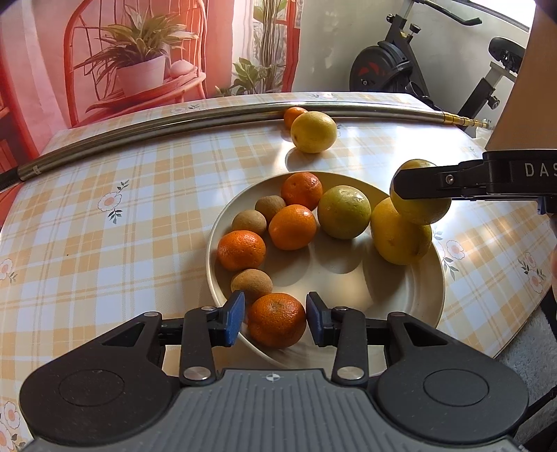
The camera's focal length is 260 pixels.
[INFO] depth of the plaid-covered table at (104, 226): 23.2cm
[INFO] the exercise bike depth value: 93.2cm
[INFO] nearer item, the long metal pole vs the cream plate: The cream plate
[INFO] the green-yellow fruit at (343, 212) span across: 4.7cm
[INFO] the long metal pole at (157, 125) ↔ the large yellow fruit at (397, 233) distance: 33.5cm
[INFO] the green-yellow fruit at (343, 212) vs the lemon farther: The lemon
